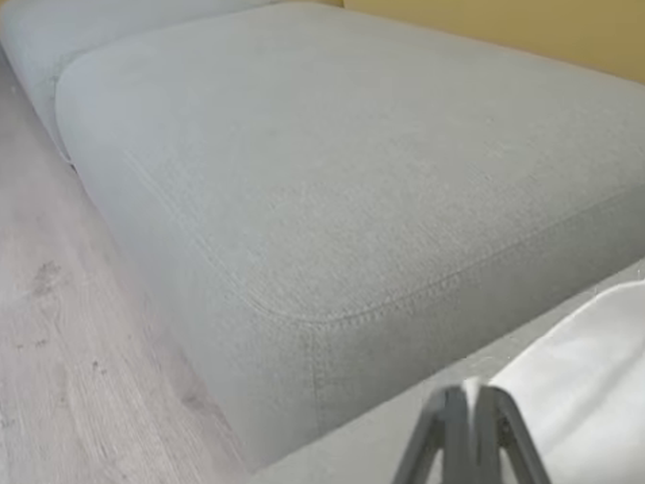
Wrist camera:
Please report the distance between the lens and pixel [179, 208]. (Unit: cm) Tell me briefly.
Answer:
The distance between the lens and pixel [179, 208] is 70.4 centimeters.
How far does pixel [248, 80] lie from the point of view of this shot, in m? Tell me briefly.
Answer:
Looking through the camera, pixel [248, 80] is about 0.926 meters away.
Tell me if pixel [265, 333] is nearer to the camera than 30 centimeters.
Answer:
No.
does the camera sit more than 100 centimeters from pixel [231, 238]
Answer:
No.
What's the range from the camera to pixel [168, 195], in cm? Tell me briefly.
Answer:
The range from the camera to pixel [168, 195] is 73.6 centimeters.
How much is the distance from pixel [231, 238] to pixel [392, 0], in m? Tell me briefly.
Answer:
The distance separating pixel [231, 238] and pixel [392, 0] is roughly 0.856 meters.
